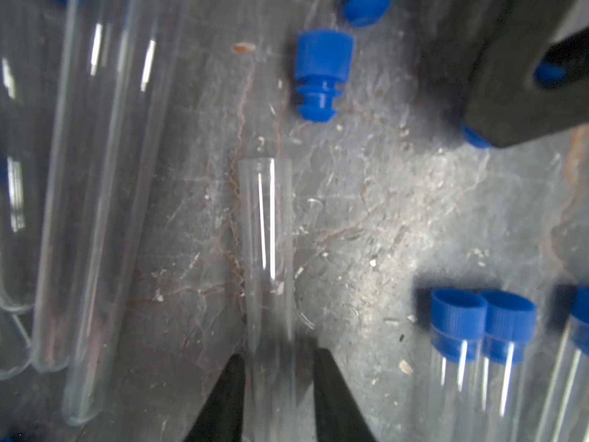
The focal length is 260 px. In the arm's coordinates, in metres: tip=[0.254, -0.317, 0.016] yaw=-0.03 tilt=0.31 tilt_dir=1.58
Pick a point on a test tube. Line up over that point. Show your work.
Test tube: at (459, 307)
Spot straight below the gripper: (277, 364)
Gap right in the picture ≈ 0.057 m
Gap up in the picture ≈ 0.029 m
Picture right, in the arm's axes = (cos(yaw), sin(yaw)) = (cos(-0.03), sin(-0.03)) = (1.000, -0.030)
Picture up, in the arm's axes = (-sin(yaw), cos(yaw)) = (0.030, 1.000)
Move = gap right × picture right + gap up × picture up = 0.057 × (1.000, -0.030) + 0.029 × (0.030, 1.000) = (0.058, 0.027) m
Target = tip + move = (0.254, -0.317) + (0.058, 0.027) = (0.312, -0.290) m
Distance to move = √(0.058² + 0.027²) = 0.064 m
Already lined up (within 0.02 m)? 0.064 ≥ 0.02, so no
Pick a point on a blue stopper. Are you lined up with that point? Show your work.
Blue stopper: at (323, 47)
Spot straight below the gripper: (277, 364)
Gap right in the picture ≈ 0.013 m
Gap up in the picture ≈ 0.097 m
Picture right, in the arm's axes = (cos(yaw), sin(yaw)) = (cos(-0.03), sin(-0.03)) = (1.000, -0.030)
Picture up, in the arm's axes = (-sin(yaw), cos(yaw)) = (0.030, 1.000)
Move = gap right × picture right + gap up × picture up = 0.013 × (1.000, -0.030) + 0.097 × (0.030, 1.000) = (0.016, 0.097) m
Target = tip + move = (0.254, -0.317) + (0.016, 0.097) = (0.270, -0.220) m
Distance to move = √(0.016² + 0.097²) = 0.098 m
Lined up (within 0.02 m)? 0.098 ≥ 0.02, so no
